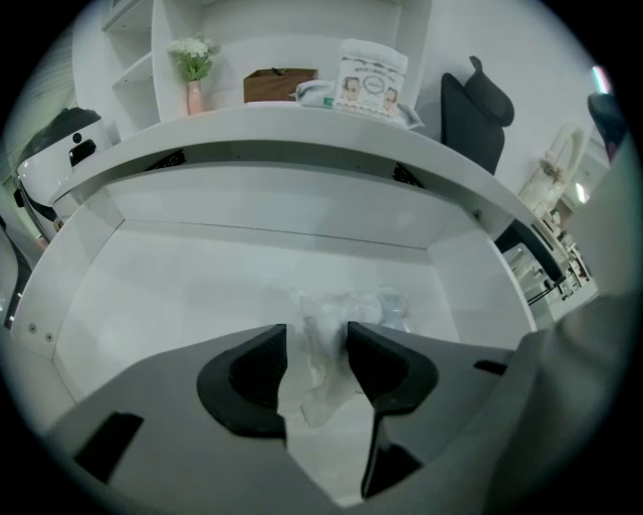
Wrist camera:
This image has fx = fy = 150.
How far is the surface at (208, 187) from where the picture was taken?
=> ~5.3 inches
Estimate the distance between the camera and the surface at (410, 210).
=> ~5.9 inches
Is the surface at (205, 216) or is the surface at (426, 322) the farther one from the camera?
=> the surface at (205, 216)
